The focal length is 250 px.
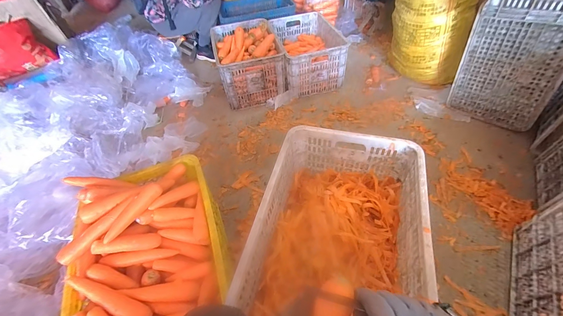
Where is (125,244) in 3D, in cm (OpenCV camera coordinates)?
(-40.5, 22.5, 65.2)

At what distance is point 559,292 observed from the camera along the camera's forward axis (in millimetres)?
625

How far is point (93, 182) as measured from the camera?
771mm

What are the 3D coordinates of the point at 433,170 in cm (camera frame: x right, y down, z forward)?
(66.9, 5.4, 110.5)

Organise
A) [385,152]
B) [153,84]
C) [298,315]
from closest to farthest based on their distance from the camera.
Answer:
[298,315] < [385,152] < [153,84]

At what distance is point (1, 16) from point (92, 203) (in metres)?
1.92

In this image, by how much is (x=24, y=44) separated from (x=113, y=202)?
1739 mm

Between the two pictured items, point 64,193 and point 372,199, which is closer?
point 372,199

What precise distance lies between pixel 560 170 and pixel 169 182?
140.6 cm

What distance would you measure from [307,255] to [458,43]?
4.637 ft

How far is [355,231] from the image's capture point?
806 mm

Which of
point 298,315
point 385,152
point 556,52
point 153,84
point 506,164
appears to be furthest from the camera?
point 153,84

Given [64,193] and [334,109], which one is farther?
[334,109]

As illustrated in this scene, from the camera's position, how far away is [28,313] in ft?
2.66

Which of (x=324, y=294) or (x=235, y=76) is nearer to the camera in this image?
(x=324, y=294)

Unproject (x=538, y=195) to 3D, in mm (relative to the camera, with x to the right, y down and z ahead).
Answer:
(1008, 148, 984)

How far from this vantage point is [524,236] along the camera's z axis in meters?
0.86

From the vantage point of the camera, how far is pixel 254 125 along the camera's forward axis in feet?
4.61

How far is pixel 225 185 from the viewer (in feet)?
3.69

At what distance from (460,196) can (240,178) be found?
36.52 inches

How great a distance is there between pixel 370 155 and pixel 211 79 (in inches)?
55.10

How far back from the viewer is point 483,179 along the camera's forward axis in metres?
1.06

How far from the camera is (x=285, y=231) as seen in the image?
0.79 meters
